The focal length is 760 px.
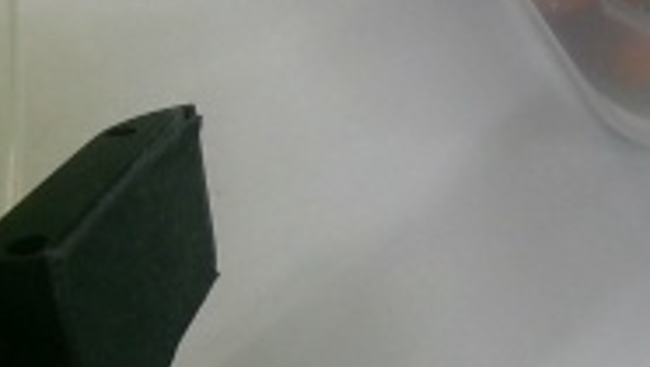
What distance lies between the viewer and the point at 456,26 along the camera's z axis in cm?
17.6

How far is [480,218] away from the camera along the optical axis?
154 mm

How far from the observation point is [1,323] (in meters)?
0.076

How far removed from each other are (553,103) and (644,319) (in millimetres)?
52

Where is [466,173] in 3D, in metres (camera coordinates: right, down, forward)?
(0.030, -0.002, 0.159)

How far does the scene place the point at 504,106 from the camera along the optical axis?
0.167 metres

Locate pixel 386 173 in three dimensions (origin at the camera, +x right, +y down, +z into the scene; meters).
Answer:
(0.013, -0.002, 0.158)

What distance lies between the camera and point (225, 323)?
0.465 ft

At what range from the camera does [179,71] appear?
165mm

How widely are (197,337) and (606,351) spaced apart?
0.078 m

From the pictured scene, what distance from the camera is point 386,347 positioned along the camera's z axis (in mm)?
141

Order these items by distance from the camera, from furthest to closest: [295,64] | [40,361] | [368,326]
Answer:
[295,64] → [368,326] → [40,361]

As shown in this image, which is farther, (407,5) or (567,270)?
(407,5)

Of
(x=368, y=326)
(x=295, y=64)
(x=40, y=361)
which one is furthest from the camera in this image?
(x=295, y=64)

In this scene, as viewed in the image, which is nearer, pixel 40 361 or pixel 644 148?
pixel 40 361

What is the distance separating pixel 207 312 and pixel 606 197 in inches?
3.39

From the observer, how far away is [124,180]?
86mm

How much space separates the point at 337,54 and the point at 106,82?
49mm

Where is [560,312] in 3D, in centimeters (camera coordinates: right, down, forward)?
(4.7, 2.6, 14.6)

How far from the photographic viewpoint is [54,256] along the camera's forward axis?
7.4 cm

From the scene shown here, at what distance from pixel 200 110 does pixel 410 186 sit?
4.6cm

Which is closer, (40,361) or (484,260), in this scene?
(40,361)
